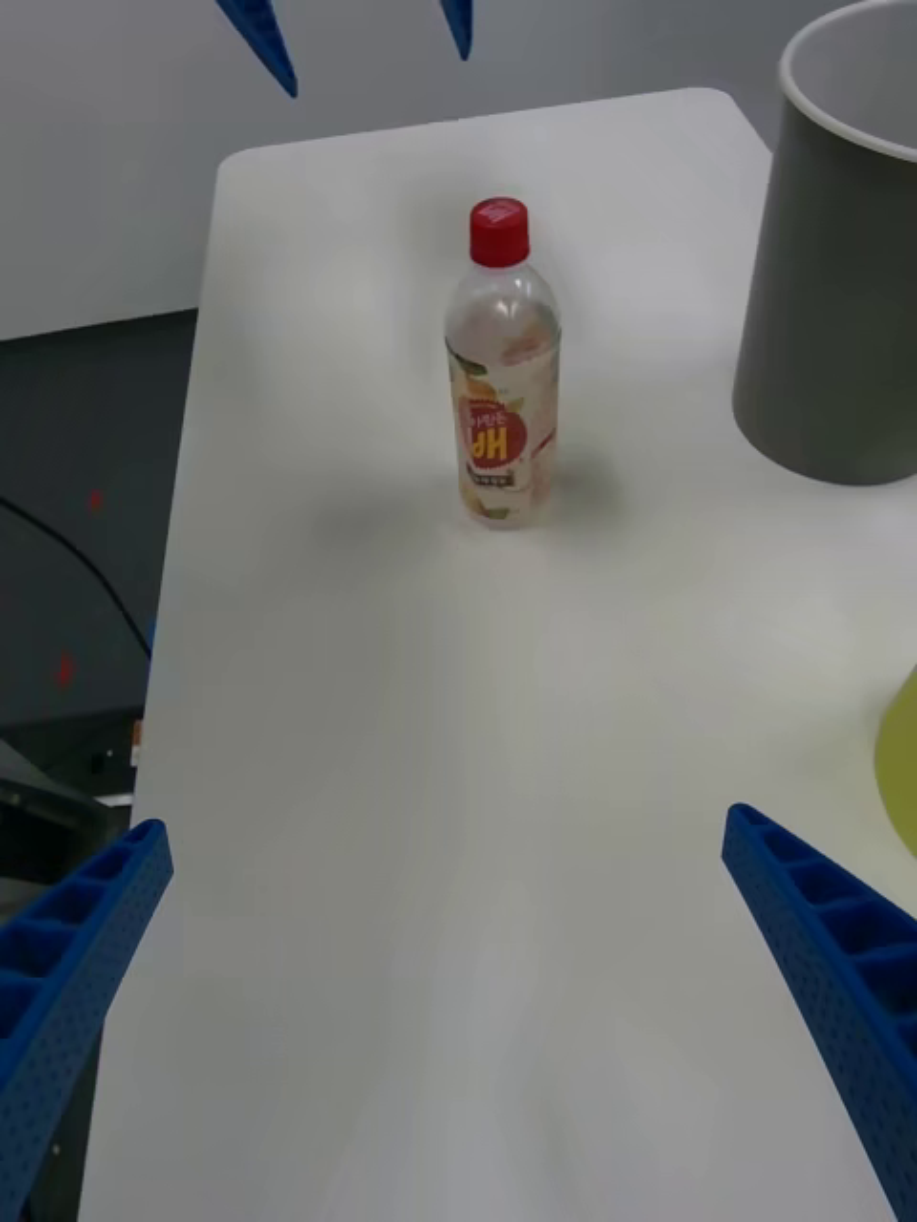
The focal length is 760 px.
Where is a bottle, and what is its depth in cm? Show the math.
Location: (501, 392)
Edge pixels: (449, 362), (558, 362)
Size in the image = 558 − 449 = 109 px
True size ≈ 6.0 cm
Depth = focal length × true size ÷ size in the image = 760 × 6.0 ÷ 109 = 41.8 cm
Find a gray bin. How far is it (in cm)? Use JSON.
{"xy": [841, 251], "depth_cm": 41.5}
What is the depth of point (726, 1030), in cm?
34.7
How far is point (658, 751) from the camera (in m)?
0.42
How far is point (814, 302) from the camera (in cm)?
44.7
